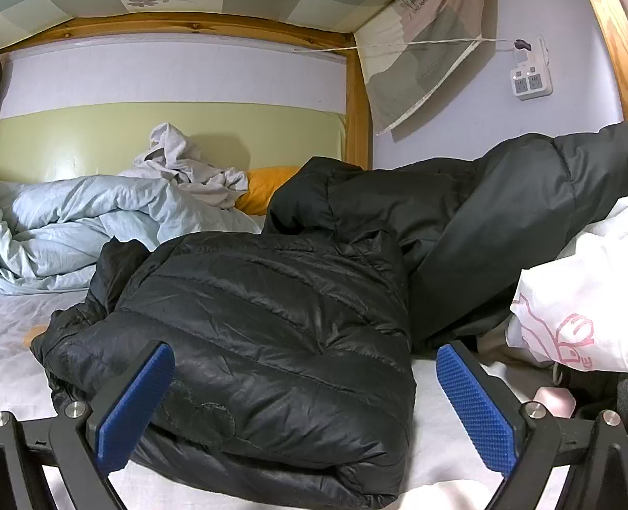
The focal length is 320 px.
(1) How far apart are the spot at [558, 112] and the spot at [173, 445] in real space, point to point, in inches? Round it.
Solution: about 31 in
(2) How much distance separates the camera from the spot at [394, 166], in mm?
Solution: about 1052 mm
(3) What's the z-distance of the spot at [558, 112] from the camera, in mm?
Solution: about 458 mm
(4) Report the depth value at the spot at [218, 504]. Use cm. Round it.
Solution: about 14 cm
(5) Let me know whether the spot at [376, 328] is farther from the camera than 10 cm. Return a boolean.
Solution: true
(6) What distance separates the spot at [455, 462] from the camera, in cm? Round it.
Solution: about 17 cm
